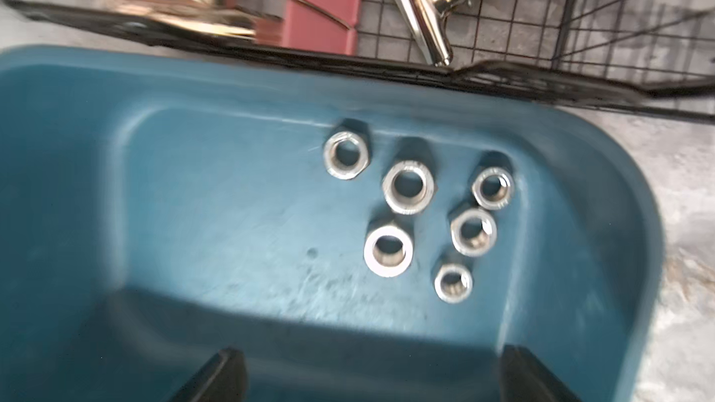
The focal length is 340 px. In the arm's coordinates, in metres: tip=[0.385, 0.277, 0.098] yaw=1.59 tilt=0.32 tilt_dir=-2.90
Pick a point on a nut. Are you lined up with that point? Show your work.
Nut: pixel (475, 245)
Spot straight below the gripper: (389, 252)
Gap right in the picture ≈ 0.044 m
Gap up in the picture ≈ 0.005 m
Picture right, in the arm's axes = (cos(yaw), sin(yaw)) = (cos(1.59), sin(1.59)) = (-0.019, 1.000)
Picture up, in the arm's axes = (-sin(yaw), cos(yaw)) = (-1.000, -0.019)
Move = gap right · picture right + gap up · picture up = 0.044 · (-0.019, 1.000) + 0.005 · (-1.000, -0.019) = (-0.006, 0.044) m
Target = tip + move = (0.385, 0.277) + (-0.006, 0.044) = (0.379, 0.321) m
Length of the move = √((-0.006)² + 0.044²) = 0.044 m
Lined up (within 0.02 m)? 0.044 ≥ 0.02, so no
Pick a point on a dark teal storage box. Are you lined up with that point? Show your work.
Dark teal storage box: pixel (156, 230)
Spot straight below the gripper: (389, 252)
Gap right in the picture ≈ -0.131 m
Gap up in the picture ≈ 0.006 m
Picture right, in the arm's axes = (cos(yaw), sin(yaw)) = (cos(1.59), sin(1.59)) = (-0.019, 1.000)
Picture up, in the arm's axes = (-sin(yaw), cos(yaw)) = (-1.000, -0.019)
Move = gap right · picture right + gap up · picture up = -0.131 · (-0.019, 1.000) + 0.006 · (-1.000, -0.019) = (-0.004, -0.131) m
Target = tip + move = (0.385, 0.277) + (-0.004, -0.131) = (0.381, 0.146) m
Length of the move = √((-0.004)² + (-0.131)²) = 0.131 m
Lined up (within 0.02 m)? 0.131 ≥ 0.02, so no
